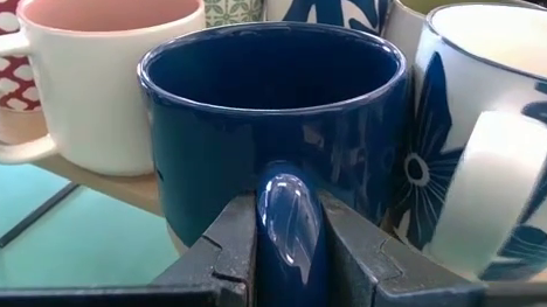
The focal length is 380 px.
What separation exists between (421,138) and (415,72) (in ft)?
0.082

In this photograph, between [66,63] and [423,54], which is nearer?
[423,54]

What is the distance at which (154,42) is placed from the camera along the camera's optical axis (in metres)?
0.170

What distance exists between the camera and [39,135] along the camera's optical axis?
0.251 meters

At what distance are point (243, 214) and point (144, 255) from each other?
0.309 metres

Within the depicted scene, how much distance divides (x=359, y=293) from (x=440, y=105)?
8.7 cm

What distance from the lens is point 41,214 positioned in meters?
0.384

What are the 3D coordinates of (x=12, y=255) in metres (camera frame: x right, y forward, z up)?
(-0.248, 0.346, -0.096)

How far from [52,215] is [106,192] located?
218 mm

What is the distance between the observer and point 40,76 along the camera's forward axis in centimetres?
18.0

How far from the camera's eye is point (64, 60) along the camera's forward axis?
0.550 feet

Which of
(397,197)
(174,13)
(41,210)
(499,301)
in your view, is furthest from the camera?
(41,210)

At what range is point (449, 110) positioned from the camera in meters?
0.130

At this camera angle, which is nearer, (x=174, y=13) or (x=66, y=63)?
(x=66, y=63)

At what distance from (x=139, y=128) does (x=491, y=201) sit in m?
0.156

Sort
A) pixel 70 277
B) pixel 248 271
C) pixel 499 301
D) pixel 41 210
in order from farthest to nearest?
pixel 41 210
pixel 70 277
pixel 248 271
pixel 499 301

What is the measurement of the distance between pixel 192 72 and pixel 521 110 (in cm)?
12.1

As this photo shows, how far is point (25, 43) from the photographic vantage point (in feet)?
0.560

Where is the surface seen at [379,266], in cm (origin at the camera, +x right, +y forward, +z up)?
(1.8, 6.5, -1.9)

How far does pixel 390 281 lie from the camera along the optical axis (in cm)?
6.1

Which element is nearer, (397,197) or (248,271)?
(248,271)

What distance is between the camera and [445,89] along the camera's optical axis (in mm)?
128

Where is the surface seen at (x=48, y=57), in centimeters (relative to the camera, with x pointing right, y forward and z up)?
(-10.5, 17.0, 4.5)
